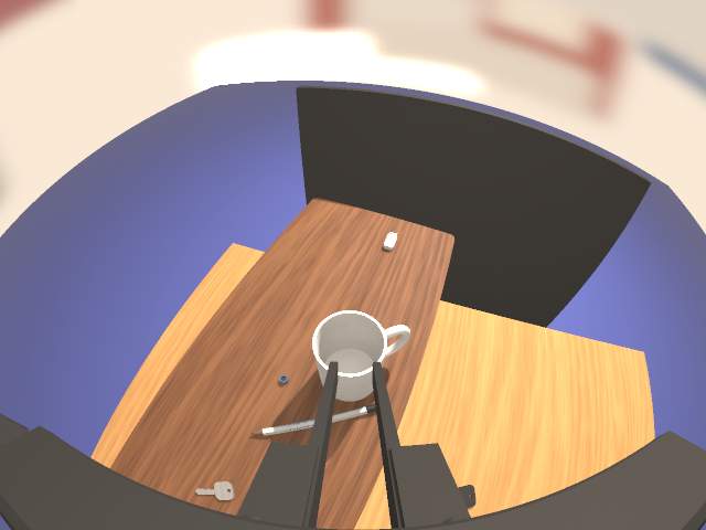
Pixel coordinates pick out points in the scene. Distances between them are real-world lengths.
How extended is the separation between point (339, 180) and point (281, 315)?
0.401m

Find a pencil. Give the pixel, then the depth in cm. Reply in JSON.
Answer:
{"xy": [310, 422], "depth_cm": 27.0}

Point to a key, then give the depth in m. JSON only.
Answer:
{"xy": [218, 490], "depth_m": 0.210}

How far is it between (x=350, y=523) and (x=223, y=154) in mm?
2458

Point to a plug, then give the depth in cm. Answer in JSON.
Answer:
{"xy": [391, 241], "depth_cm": 45.9}

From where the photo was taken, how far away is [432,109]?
18.39 inches

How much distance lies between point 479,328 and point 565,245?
1.348 ft

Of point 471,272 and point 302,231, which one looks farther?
point 471,272

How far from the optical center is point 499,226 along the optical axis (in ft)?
1.949

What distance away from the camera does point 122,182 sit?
6.176 ft

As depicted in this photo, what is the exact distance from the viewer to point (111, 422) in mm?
239

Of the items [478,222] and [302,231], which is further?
[478,222]

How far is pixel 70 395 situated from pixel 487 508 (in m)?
1.513

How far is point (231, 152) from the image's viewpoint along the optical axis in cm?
207.4

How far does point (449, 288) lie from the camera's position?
0.795 m

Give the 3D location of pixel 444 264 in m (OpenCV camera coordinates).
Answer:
(0.145, -0.001, 0.438)

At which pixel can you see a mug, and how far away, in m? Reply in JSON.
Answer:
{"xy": [354, 350], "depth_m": 0.334}

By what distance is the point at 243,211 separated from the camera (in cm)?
151.7

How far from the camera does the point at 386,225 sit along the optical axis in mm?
499

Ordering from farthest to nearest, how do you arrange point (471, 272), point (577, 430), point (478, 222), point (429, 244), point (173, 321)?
point (471, 272) > point (478, 222) > point (429, 244) > point (173, 321) > point (577, 430)

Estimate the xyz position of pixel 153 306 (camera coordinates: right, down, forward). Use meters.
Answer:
(-0.906, 0.188, 1.063)
